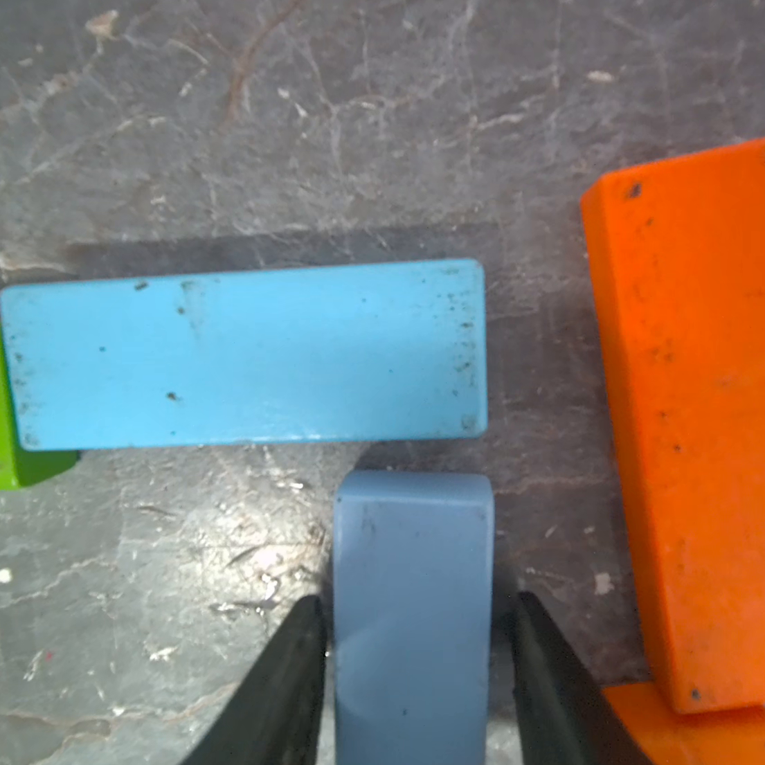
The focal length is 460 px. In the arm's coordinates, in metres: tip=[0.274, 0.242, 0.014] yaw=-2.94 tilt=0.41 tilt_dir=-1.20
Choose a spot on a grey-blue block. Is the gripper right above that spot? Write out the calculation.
Grey-blue block: pixel (416, 534)
Going straight down, the gripper lands at: (424, 633)
Error right in the picture ~ 0.000 m
Error up in the picture ~ 0.024 m
Picture right, in the arm's axes = (cos(yaw), sin(yaw)) = (cos(-2.94), sin(-2.94)) = (-0.980, -0.200)
Picture up, in the arm's axes = (-sin(yaw), cos(yaw)) = (0.200, -0.980)
Move = error right * picture right + error up * picture up = 0.000 * (-0.980, -0.200) + 0.024 * (0.200, -0.980) = (0.005, -0.024) m
Goal = tip + move = (0.274, 0.242) + (0.005, -0.024) = (0.279, 0.218) m
Length of the move = sqrt(0.005**2 + (-0.024)**2) = 0.025 m
Lined up (within 0.02 m)? 0.025 >= 0.02, so no
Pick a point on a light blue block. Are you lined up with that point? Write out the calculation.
Light blue block: pixel (243, 354)
Going straight down, the gripper lands at: (424, 633)
Error right in the picture ~ -0.032 m
Error up in the picture ~ 0.053 m
Picture right, in the arm's axes = (cos(yaw), sin(yaw)) = (cos(-2.94), sin(-2.94)) = (-0.980, -0.200)
Picture up, in the arm's axes = (-sin(yaw), cos(yaw)) = (0.200, -0.980)
Move = error right * picture right + error up * picture up = -0.032 * (-0.980, -0.200) + 0.053 * (0.200, -0.980) = (0.042, -0.046) m
Goal = tip + move = (0.274, 0.242) + (0.042, -0.046) = (0.316, 0.196) m
Length of the move = sqrt(0.042**2 + (-0.046)**2) = 0.062 m
Lined up (within 0.02 m)? 0.062 >= 0.02, so no
